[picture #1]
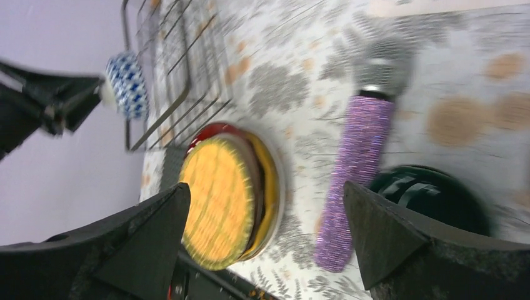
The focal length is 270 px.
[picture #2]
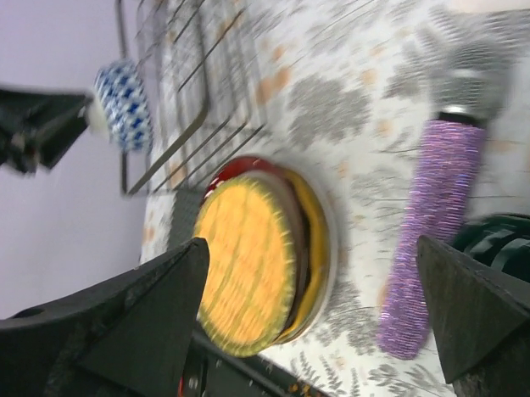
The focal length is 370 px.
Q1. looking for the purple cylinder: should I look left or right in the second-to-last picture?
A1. right

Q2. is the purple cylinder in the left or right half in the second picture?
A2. right

